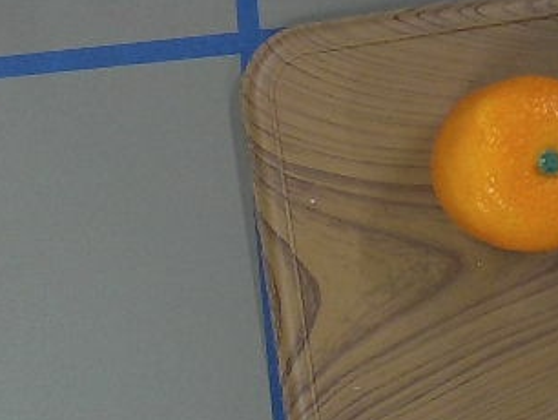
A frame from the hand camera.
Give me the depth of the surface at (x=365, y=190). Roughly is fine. It's roughly 38 centimetres from the lens.
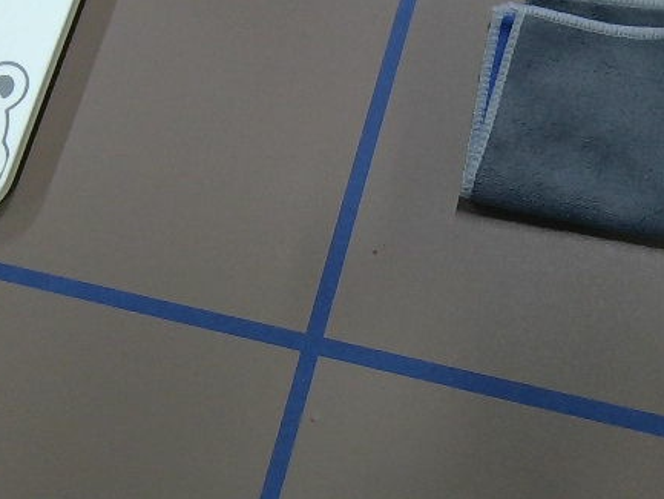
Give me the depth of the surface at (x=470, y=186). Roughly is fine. It's roughly 37 centimetres from the lens.
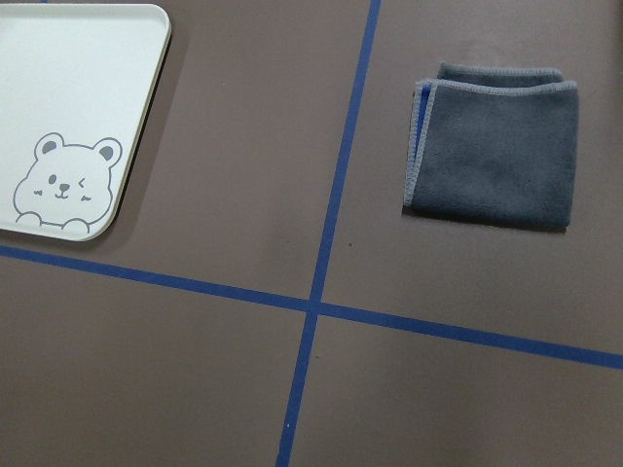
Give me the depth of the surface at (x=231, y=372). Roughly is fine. It's roughly 37 centimetres from the lens.
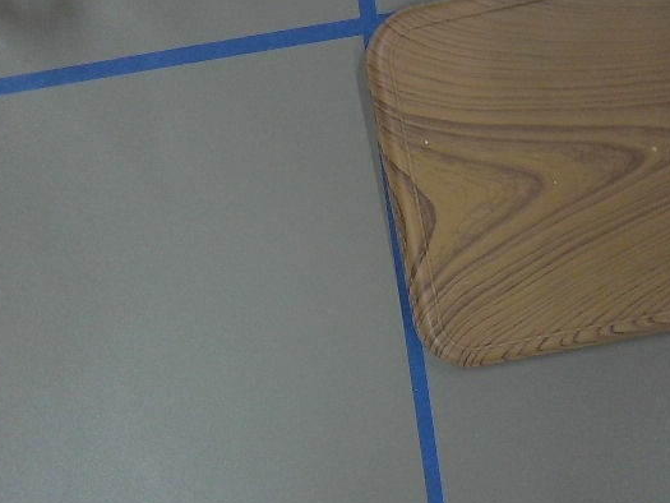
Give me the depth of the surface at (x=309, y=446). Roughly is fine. It's roughly 38 centimetres from the lens.
